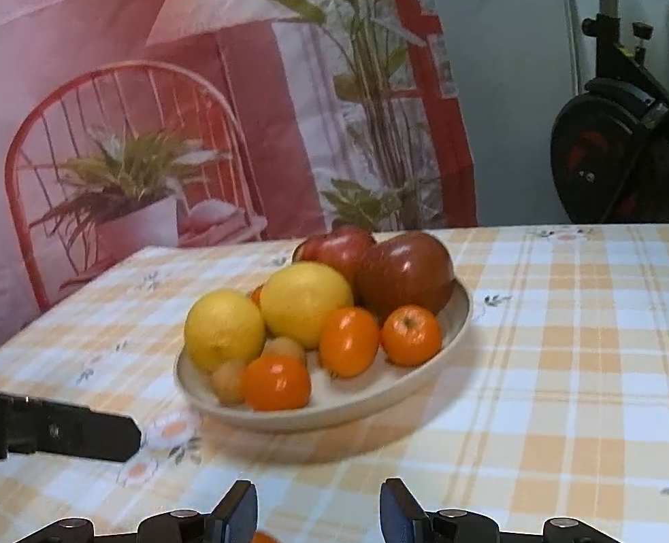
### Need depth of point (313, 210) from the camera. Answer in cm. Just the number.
96.9

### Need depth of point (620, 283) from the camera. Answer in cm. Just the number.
33.4

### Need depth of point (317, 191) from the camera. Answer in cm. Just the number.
96.4

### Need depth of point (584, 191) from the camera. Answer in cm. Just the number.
134.1

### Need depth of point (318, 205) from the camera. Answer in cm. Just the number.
97.2

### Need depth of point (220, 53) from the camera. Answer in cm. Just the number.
80.9

